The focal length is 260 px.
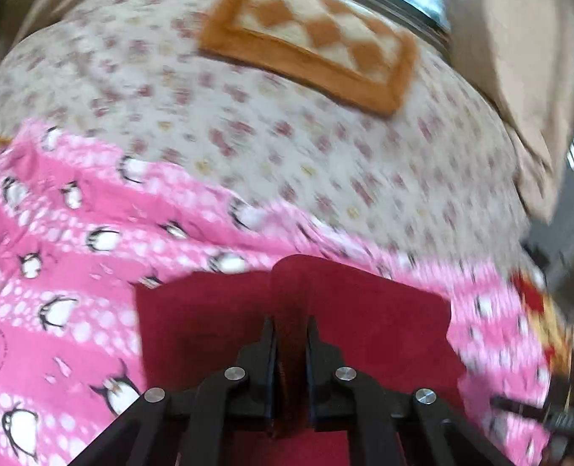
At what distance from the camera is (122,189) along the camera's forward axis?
0.33 m

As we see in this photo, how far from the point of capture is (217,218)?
0.36 meters

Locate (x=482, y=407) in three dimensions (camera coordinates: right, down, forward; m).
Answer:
(0.295, 0.253, 0.236)

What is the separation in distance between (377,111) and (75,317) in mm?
555

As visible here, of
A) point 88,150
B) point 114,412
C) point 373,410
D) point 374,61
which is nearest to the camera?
point 373,410

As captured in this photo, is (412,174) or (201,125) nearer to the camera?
(201,125)

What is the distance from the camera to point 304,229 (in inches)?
15.82

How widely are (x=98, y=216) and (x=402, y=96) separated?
0.56m

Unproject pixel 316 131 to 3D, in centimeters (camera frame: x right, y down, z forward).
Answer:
(5.0, -17.8, 42.9)

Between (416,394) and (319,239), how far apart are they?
0.35 metres

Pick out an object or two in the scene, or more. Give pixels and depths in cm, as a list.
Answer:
- garment (215,311): 24.3 cm

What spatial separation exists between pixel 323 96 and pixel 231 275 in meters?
0.34

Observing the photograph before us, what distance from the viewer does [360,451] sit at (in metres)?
0.04

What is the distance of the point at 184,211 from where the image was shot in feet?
1.16

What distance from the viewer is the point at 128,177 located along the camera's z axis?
1.070 feet

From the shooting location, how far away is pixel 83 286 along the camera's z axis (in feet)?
0.73

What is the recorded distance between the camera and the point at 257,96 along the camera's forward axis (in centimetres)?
38.7

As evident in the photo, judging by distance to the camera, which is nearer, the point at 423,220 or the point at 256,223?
the point at 256,223
